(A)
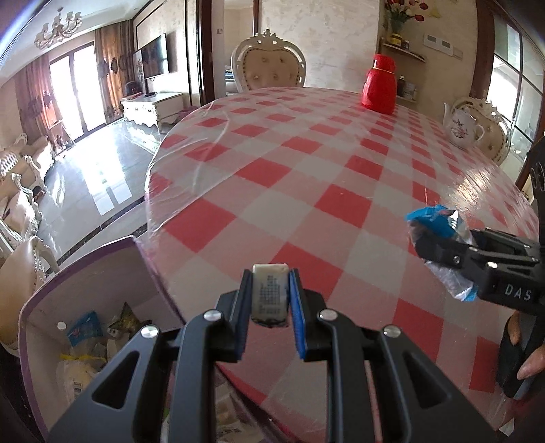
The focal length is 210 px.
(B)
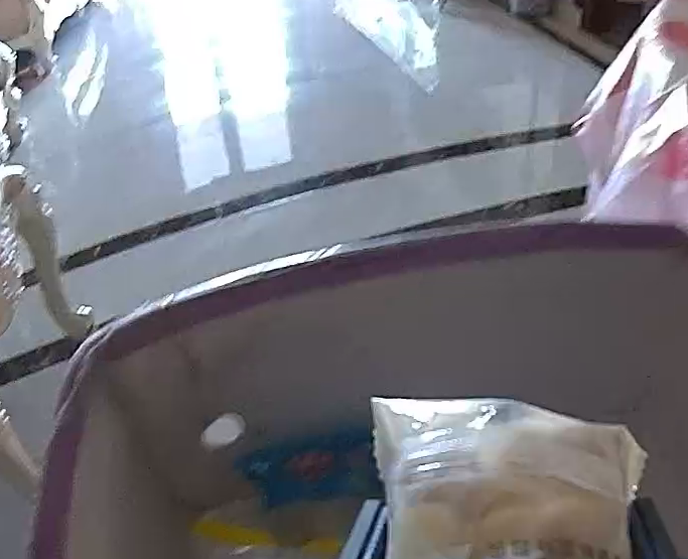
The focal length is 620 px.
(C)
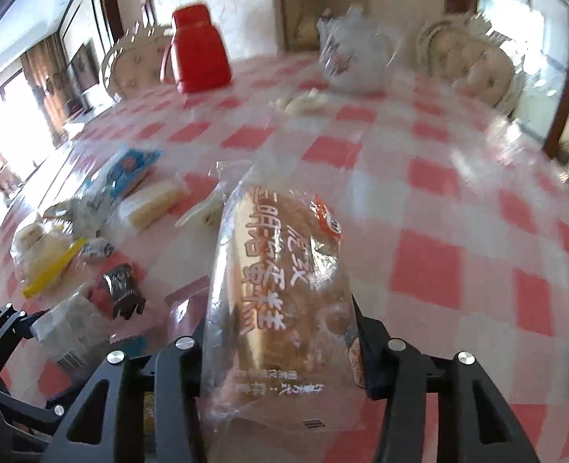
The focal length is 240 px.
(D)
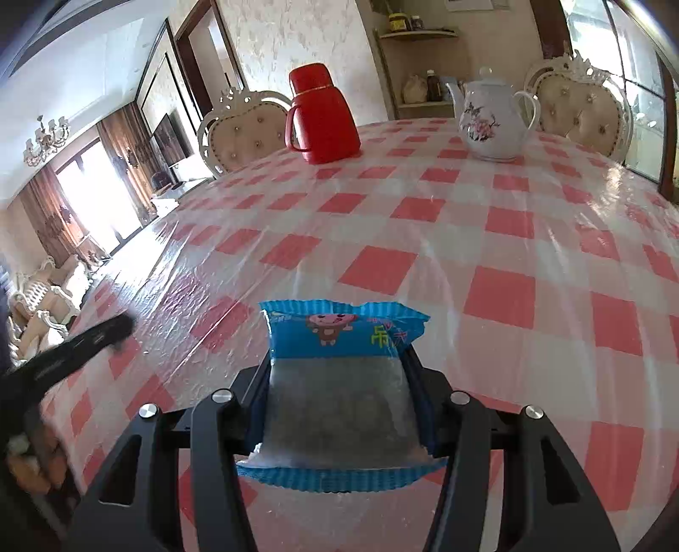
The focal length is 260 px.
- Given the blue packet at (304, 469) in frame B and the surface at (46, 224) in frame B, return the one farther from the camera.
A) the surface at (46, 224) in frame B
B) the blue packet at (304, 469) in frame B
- A)
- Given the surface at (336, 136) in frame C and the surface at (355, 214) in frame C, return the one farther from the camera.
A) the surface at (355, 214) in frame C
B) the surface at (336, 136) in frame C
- B)
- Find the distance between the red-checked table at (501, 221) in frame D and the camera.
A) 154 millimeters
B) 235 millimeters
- B)
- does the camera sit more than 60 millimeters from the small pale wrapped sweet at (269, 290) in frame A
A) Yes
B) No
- A)
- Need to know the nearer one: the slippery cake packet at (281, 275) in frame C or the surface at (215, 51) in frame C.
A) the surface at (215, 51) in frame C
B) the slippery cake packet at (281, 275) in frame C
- B)
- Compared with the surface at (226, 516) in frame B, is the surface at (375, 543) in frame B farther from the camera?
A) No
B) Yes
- A)
